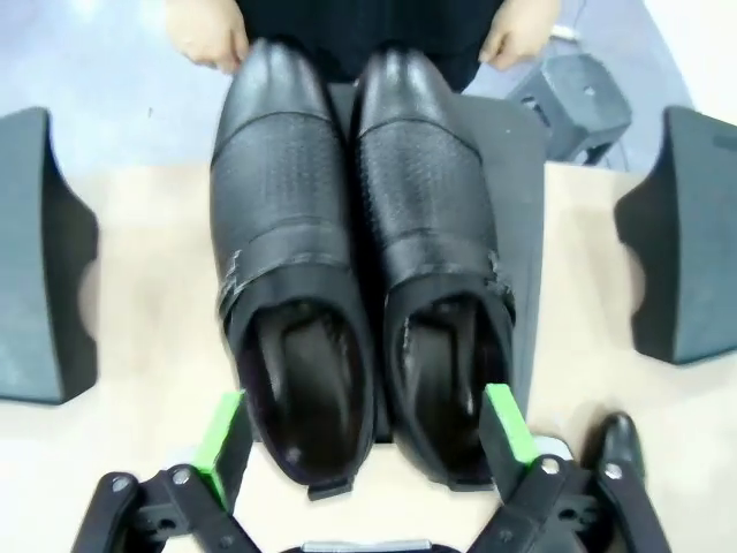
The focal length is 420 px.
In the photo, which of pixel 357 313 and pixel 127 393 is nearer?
pixel 357 313

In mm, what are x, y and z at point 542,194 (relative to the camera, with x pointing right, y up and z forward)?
(126, 64, 278)

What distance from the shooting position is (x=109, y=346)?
329 mm

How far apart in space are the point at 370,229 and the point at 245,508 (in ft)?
0.880

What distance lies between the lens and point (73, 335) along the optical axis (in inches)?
11.40

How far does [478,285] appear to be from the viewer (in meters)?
0.183

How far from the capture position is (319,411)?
0.643ft

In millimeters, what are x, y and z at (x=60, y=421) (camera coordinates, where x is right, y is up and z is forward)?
(-296, -133, 310)

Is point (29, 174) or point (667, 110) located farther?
point (667, 110)

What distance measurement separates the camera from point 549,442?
33.6cm

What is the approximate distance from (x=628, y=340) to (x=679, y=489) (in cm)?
20.7

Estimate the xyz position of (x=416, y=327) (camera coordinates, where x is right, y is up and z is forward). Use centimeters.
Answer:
(2.2, -2.0, 18.8)

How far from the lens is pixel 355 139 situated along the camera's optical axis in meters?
0.234

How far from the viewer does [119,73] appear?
128.7 cm

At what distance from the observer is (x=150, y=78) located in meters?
1.290

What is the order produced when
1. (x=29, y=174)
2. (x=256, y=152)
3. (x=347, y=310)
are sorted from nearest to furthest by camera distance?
(x=347, y=310) < (x=256, y=152) < (x=29, y=174)

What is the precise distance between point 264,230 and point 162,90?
146.1cm

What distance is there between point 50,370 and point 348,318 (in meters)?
0.259

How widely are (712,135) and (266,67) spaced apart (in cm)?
41.5

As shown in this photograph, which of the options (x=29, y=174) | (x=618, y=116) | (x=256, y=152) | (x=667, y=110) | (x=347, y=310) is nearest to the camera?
(x=347, y=310)

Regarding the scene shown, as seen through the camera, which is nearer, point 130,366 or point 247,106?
point 247,106

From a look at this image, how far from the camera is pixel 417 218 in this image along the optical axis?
0.650 feet

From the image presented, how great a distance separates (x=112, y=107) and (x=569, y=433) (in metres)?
1.664
